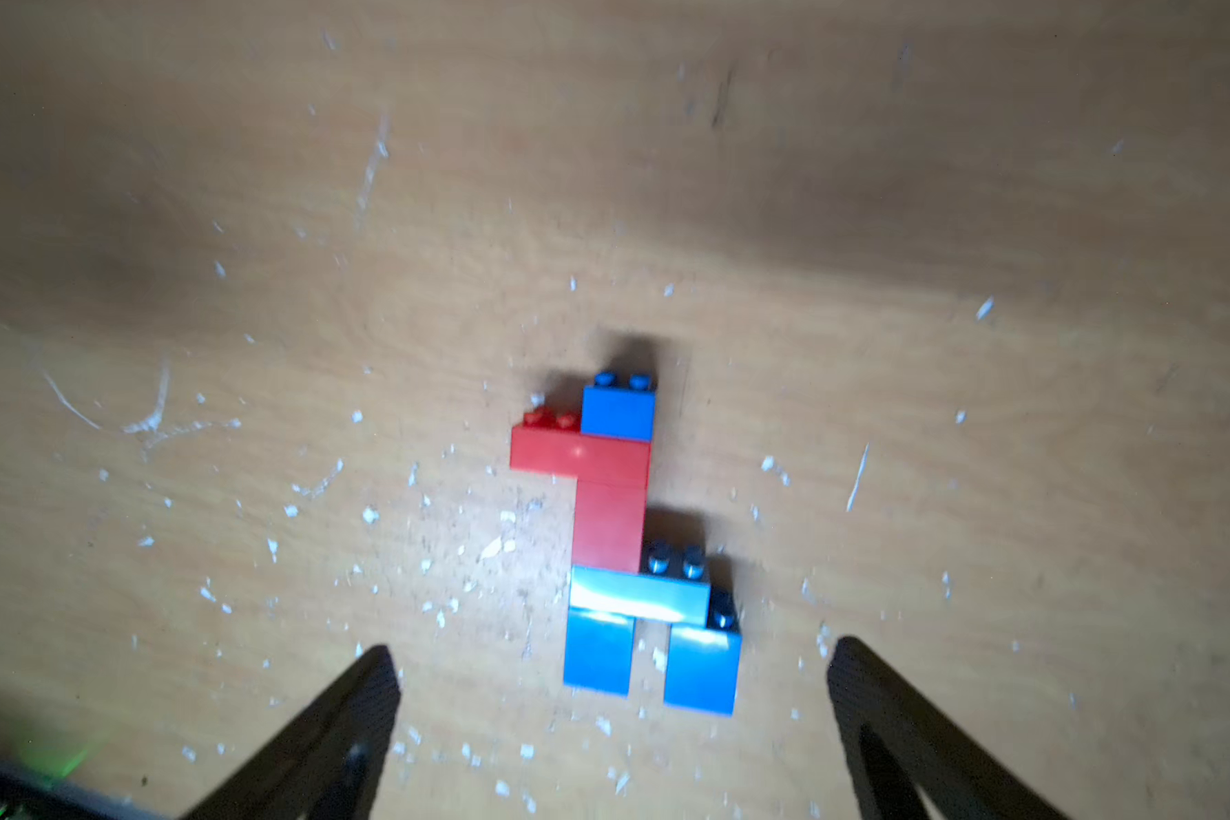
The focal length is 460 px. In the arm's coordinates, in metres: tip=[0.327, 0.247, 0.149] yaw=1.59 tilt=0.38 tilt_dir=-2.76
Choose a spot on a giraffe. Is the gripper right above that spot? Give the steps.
Giraffe: at (620, 539)
Spot straight below the gripper: (638, 504)
Offset right in the image ≈ -0.007 m
Offset up in the image ≈ -0.016 m
Image right, in the arm's axes = (cos(yaw), sin(yaw)) = (cos(1.59), sin(1.59)) = (-0.019, 1.000)
Image up, in the arm's axes = (-sin(yaw), cos(yaw)) = (-1.000, -0.019)
Move = offset right × image right + offset up × image up = -0.007 × (-0.019, 1.000) + (-0.016) × (-1.000, -0.019) = (0.016, -0.007) m
Goal = tip + move = (0.327, 0.247) + (0.016, -0.007) = (0.343, 0.240) m
Distance to move = √(0.016² + (-0.007)²) = 0.017 m
Lined up (within 0.02 m)? 0.017 < 0.02, so yes
